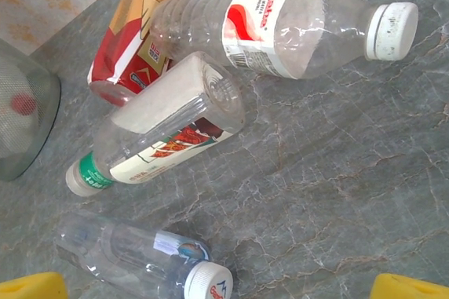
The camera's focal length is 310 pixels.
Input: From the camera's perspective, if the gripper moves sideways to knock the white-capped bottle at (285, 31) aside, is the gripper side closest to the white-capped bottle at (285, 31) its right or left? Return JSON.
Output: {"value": "right"}
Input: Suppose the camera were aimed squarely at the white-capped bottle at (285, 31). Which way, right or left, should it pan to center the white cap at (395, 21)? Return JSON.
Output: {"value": "right"}
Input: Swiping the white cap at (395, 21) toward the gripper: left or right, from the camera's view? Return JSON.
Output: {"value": "left"}
